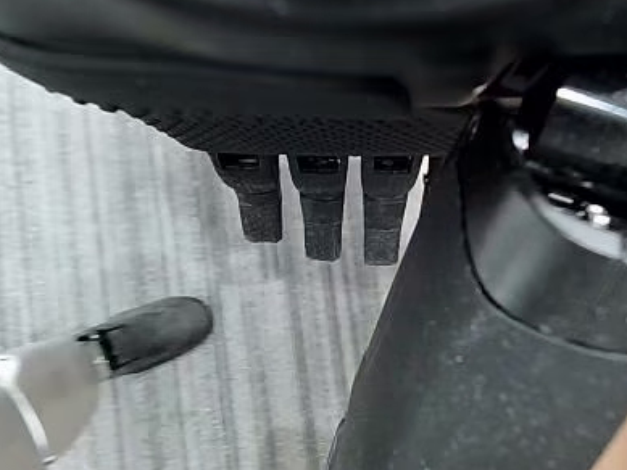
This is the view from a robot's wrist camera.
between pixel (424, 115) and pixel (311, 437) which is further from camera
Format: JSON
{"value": "pixel (311, 437)"}

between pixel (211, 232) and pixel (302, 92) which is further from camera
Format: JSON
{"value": "pixel (211, 232)"}

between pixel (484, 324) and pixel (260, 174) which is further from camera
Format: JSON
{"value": "pixel (260, 174)"}

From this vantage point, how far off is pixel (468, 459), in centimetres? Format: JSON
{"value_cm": 7.3}

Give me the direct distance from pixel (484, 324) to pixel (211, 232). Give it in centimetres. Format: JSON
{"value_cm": 56.3}

